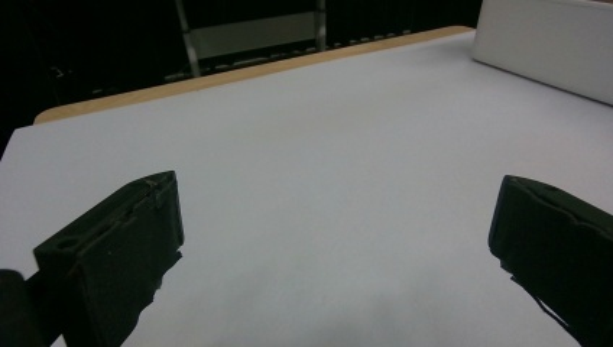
camera to the spot at pixel x=110, y=75 distance pls
Measure in centimetres.
166.6
Need the closer of the white box @ x=550, y=44 and the spot at pixel x=23, y=120 to the camera.
white box @ x=550, y=44
Which is the more distant of the spot at pixel x=164, y=333 and the spot at pixel x=360, y=216?
spot at pixel x=360, y=216
Now find how far the white box @ x=550, y=44 is from the spot at pixel x=164, y=333. Measure in centimetres.
47.8
Could you check which is nearer to the camera, the spot at pixel x=446, y=223 or the spot at pixel x=172, y=97?
spot at pixel x=446, y=223
Tell me if the spot at pixel x=255, y=245 is beyond 10 centimetres from the camera.
yes
What's the spatial distance between the spot at pixel x=110, y=75 and the spot at pixel x=23, y=120 (centimetres)?
61.1
How far from the spot at pixel x=172, y=97 is the spot at pixel x=255, y=245 (centimetres)?
27.1
